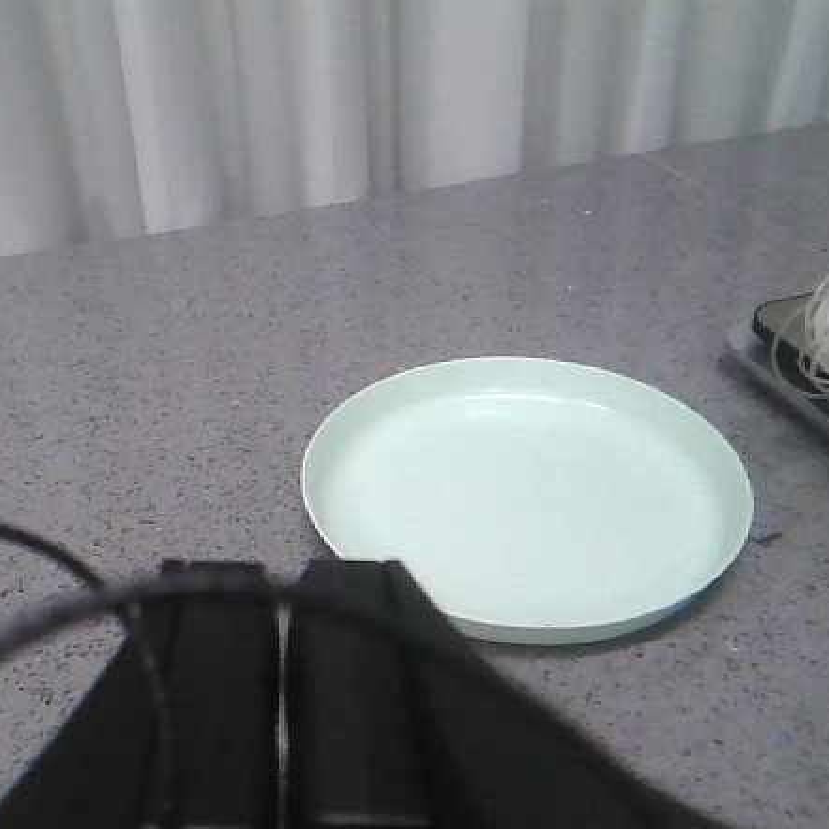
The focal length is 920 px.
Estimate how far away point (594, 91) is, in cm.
75.2
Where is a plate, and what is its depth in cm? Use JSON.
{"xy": [558, 500], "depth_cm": 40.4}
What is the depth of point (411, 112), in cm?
73.3
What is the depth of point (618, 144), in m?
0.767
